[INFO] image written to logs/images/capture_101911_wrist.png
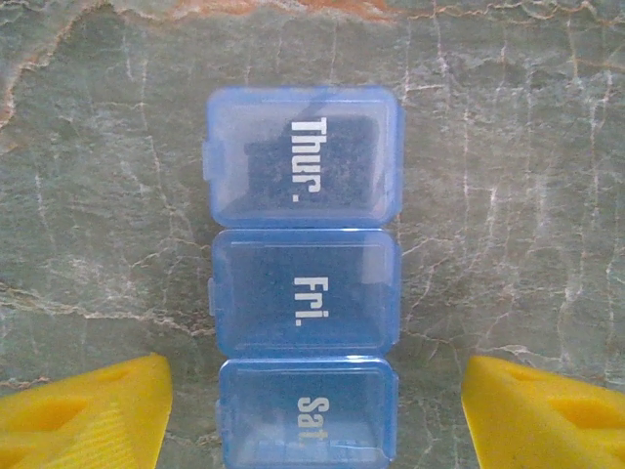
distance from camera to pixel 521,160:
10.0 centimeters
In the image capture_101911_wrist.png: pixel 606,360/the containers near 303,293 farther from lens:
Pixel 606,360
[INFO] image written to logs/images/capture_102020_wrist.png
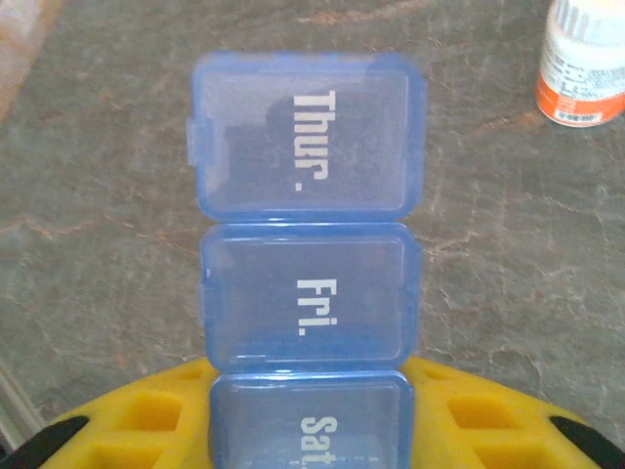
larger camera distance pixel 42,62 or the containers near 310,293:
Pixel 42,62
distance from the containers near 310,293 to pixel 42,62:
54.4 centimeters
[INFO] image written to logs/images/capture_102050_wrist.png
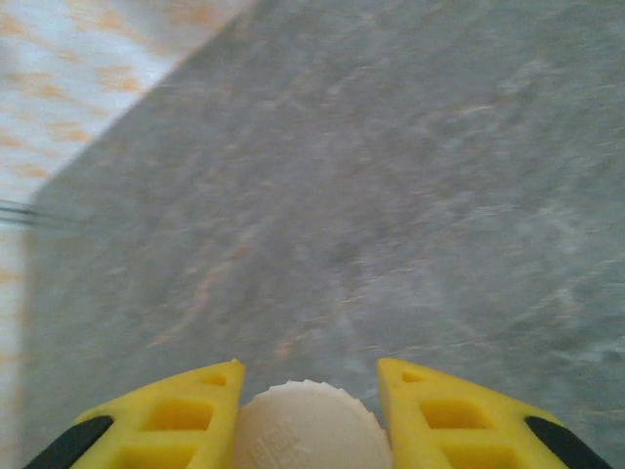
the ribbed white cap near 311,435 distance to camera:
9.1 centimeters
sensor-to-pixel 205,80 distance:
41.6 centimeters
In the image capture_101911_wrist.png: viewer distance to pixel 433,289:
10.4 centimeters
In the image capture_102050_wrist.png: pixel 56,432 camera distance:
50.3 centimeters
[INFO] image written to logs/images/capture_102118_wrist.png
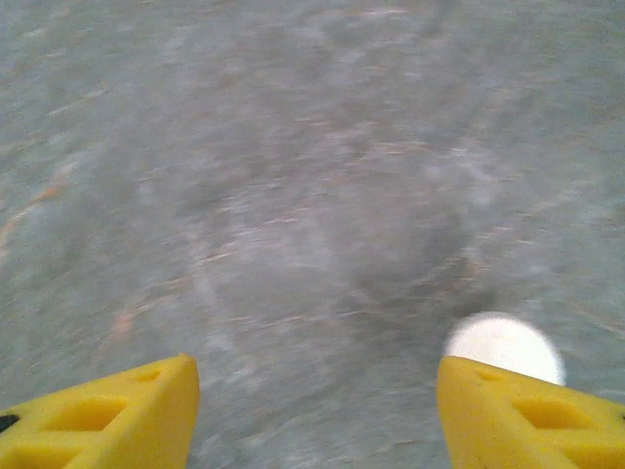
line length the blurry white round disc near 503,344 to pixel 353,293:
6.7 centimeters
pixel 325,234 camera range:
18.7 centimeters
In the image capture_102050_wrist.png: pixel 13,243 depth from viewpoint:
71.1 centimeters
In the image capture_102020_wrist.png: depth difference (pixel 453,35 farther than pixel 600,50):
9.5 centimeters
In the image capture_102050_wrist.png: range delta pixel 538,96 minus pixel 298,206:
-9.4 centimeters
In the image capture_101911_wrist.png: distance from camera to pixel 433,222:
10.2 centimeters
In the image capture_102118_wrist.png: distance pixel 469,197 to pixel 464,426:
11.1 centimeters
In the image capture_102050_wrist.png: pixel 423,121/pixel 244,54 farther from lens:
Pixel 244,54
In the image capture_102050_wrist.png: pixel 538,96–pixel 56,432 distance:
65.2 centimeters
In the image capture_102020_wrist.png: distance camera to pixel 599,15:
12.9 centimeters
